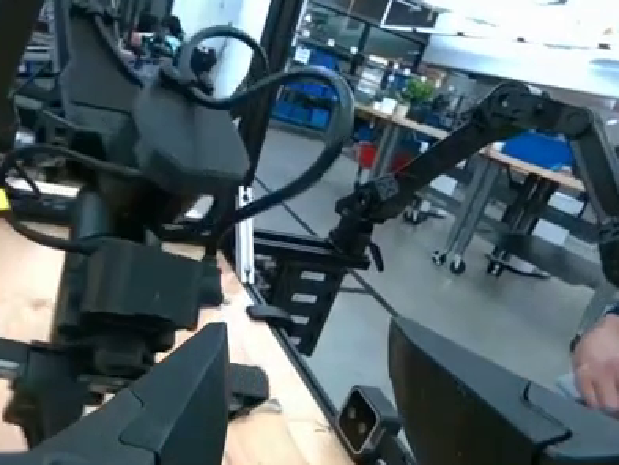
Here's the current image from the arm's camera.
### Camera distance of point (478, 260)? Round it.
I'd estimate 4.6 metres.

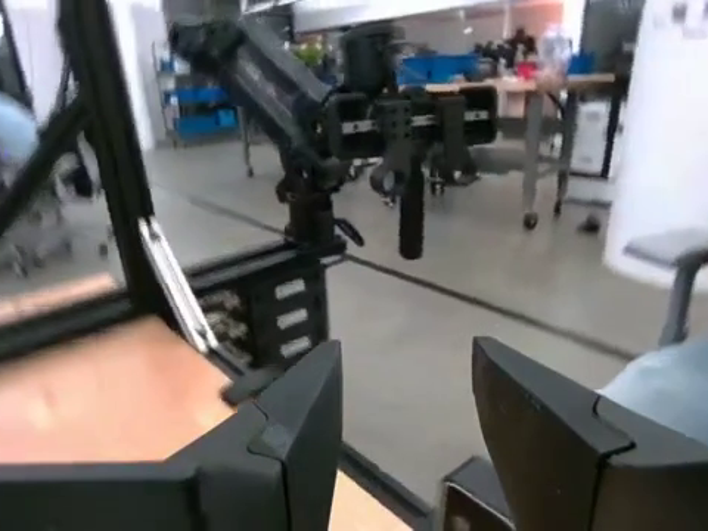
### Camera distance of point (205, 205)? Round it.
I'd estimate 4.0 metres.

